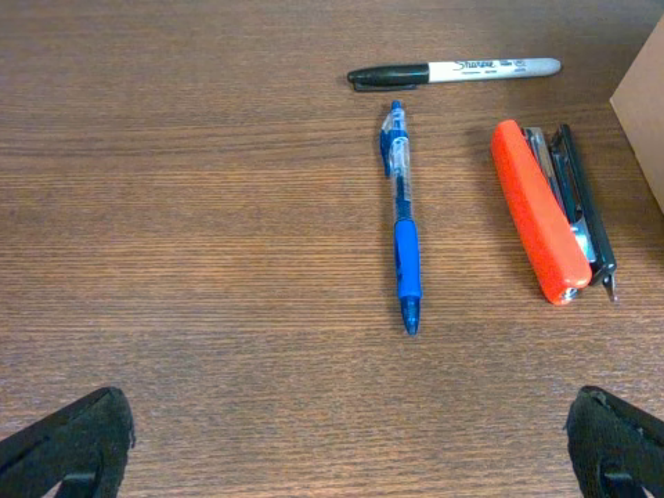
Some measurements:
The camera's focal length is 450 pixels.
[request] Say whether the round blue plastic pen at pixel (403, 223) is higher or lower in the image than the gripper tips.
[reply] higher
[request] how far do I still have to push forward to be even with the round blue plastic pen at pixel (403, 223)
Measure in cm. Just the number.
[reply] 13.5
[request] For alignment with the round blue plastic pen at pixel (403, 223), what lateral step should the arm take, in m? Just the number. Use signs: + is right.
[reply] +0.024
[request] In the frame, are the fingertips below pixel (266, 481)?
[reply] no
